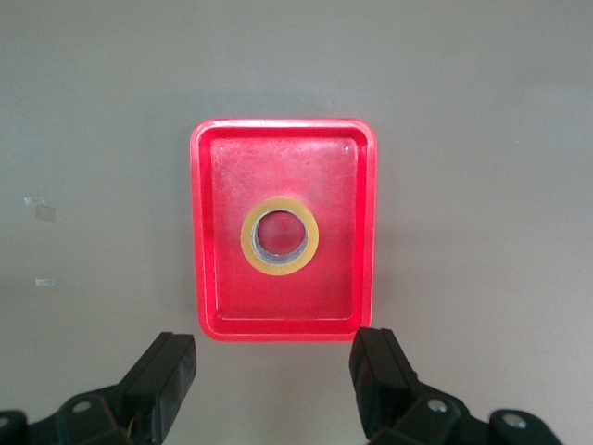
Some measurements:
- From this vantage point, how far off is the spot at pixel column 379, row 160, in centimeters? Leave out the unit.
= 53.6
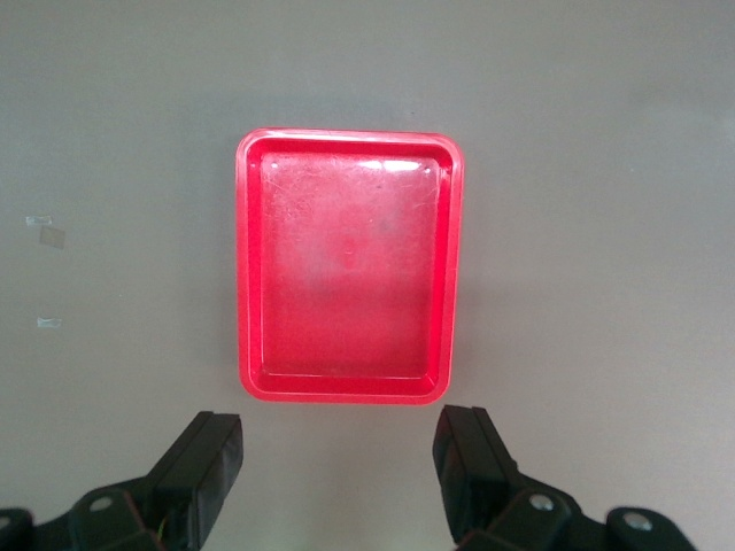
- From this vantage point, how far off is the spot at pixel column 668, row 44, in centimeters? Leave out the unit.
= 52.1
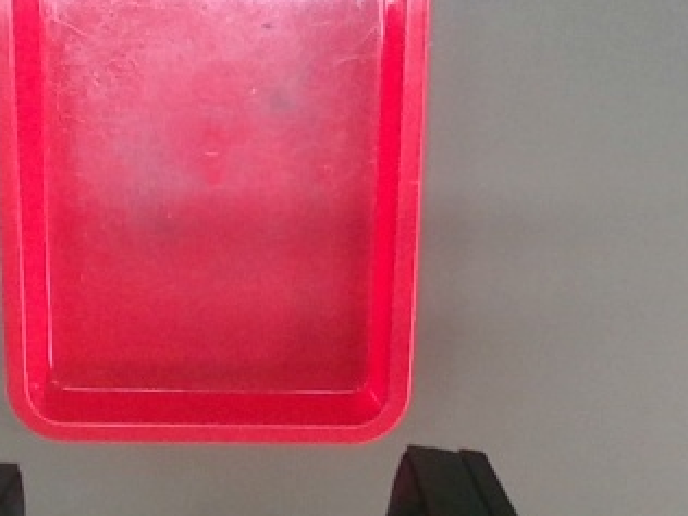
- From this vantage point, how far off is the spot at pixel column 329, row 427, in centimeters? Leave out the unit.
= 56.6
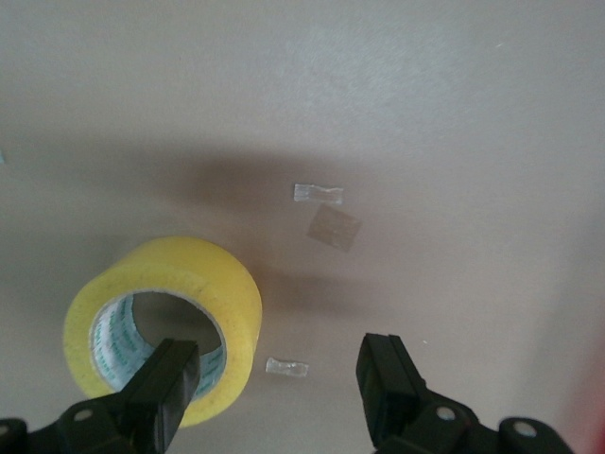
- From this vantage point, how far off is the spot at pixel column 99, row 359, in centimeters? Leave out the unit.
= 21.4
